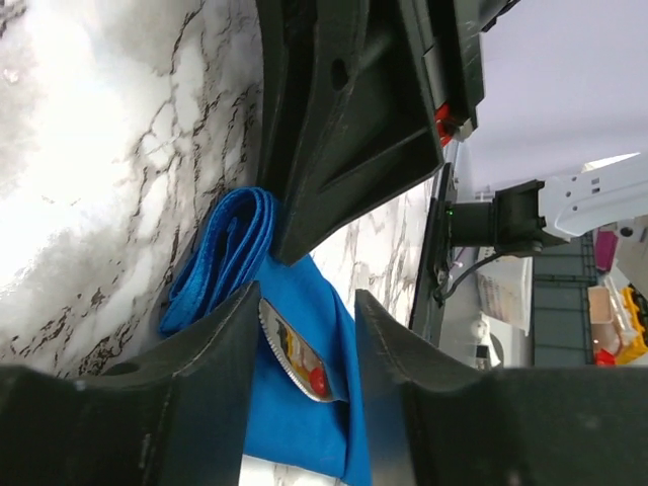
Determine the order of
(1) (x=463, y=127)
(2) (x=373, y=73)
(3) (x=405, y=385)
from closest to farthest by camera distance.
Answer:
(3) (x=405, y=385) → (2) (x=373, y=73) → (1) (x=463, y=127)

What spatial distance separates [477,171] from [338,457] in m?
0.76

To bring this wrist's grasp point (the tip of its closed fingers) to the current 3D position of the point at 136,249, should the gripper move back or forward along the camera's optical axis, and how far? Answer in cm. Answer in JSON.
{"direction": "back", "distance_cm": 2.2}

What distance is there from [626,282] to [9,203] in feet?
9.49

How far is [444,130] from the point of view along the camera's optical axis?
16.1cm

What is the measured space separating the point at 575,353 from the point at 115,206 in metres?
2.52

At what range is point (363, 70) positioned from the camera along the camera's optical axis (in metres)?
0.13

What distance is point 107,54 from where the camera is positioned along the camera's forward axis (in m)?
0.12

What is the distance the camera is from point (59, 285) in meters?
0.11

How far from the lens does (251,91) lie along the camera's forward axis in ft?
0.59

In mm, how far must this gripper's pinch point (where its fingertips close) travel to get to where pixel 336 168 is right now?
50

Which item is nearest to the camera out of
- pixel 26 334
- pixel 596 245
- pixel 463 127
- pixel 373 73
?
pixel 26 334

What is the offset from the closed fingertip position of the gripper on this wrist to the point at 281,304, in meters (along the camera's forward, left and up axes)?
(0.030, 0.014, -0.007)

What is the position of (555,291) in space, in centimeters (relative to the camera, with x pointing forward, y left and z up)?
(237.7, -138.1, -26.1)

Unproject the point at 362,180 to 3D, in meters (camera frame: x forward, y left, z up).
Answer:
(0.165, -0.015, 0.028)

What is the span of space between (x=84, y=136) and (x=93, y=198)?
0.02 metres

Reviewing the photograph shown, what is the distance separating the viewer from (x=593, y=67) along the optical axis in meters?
0.63

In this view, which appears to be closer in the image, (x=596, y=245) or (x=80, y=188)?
(x=80, y=188)

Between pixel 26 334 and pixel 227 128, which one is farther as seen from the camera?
pixel 227 128

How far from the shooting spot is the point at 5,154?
0.10m

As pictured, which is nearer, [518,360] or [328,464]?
[328,464]

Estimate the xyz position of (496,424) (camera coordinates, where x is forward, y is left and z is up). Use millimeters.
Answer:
(37, -16, -17)

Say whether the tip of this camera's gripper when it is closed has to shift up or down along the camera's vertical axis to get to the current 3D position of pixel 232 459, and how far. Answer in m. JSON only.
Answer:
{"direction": "down", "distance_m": 0.036}

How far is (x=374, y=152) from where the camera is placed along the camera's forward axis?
0.15 metres

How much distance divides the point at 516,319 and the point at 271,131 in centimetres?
92.2

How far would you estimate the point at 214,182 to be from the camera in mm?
159

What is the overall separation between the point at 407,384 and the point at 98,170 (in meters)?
0.10
